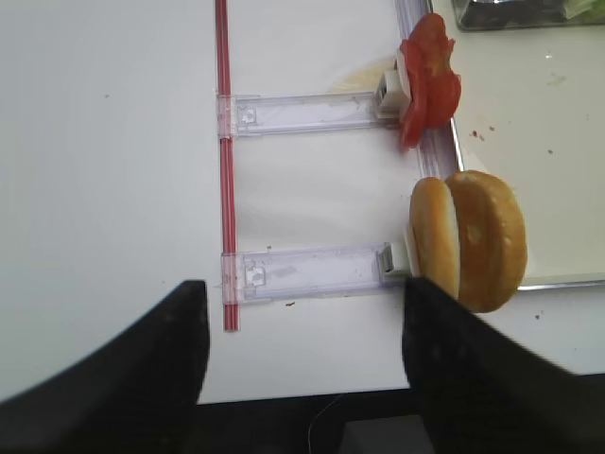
The bun halves at pixel 468,241 is at a depth of 30.4 centimeters.
Weighing the point at 377,94 against the point at 114,406 for camera distance, the nearer is the point at 114,406.
The point at 33,130 is at a depth of 38.7 centimeters.
From the bun halves at pixel 468,241 to the point at 100,265 it is 26.9 centimeters.
